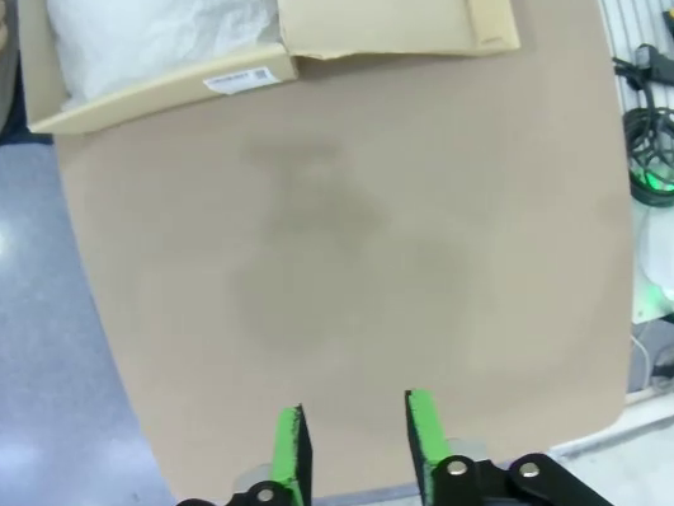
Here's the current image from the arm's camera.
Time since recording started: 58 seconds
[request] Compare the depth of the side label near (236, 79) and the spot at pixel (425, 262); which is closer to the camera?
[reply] The closer one is the side label near (236, 79).
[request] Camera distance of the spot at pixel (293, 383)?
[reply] Roughly 0.479 meters.
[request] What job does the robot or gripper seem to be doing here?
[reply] Possibly packing or unpacking a box
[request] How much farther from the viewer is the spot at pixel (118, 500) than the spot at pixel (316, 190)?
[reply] Roughly 1.208 meters farther from the camera.
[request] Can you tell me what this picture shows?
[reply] A gripper with green-and-black fingers hovers over a mostly bare tan surface, with an open cardboard box holding white material at the far edge and cables off to the right.
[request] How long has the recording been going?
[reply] It has been going for 58 seconds.
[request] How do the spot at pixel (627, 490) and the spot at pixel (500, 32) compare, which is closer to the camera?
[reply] The spot at pixel (500, 32) is closer to the camera.
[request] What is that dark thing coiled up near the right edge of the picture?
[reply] It is a bundle of black cable.
